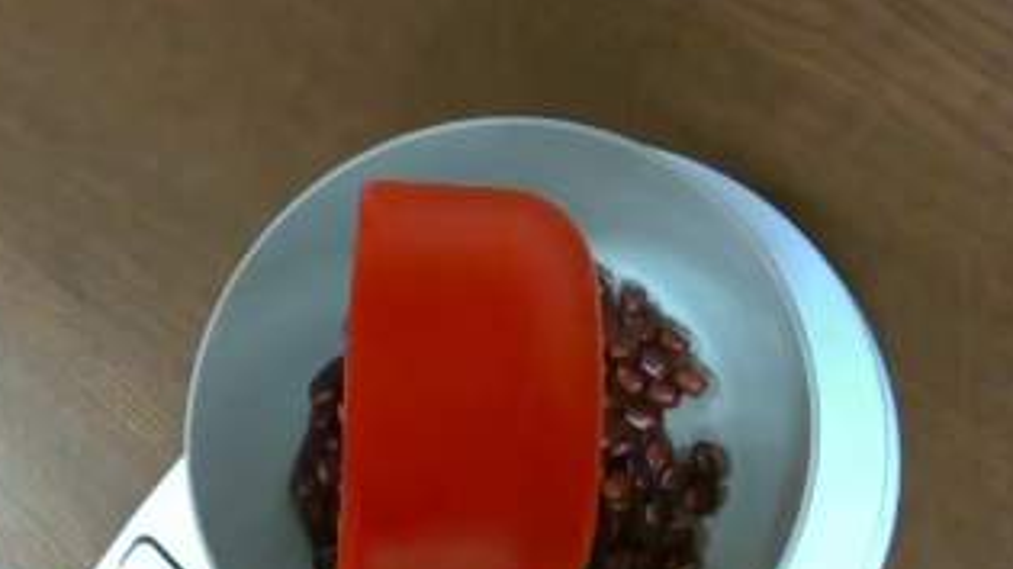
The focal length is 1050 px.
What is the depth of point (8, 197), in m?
0.350
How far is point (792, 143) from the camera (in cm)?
27.0
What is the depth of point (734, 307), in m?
0.204
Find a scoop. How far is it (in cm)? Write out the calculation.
Position in the image: (474, 368)
Opposite edges: (341, 470), (598, 488)
Size in the image = √((598 − 341)² + (488 − 470)²) = 258 px
Physical size ≈ 2.5 cm
Distance from the camera = focal length × physical size / size in the image = 1050 × 2.5 / 258 = 10.2 cm
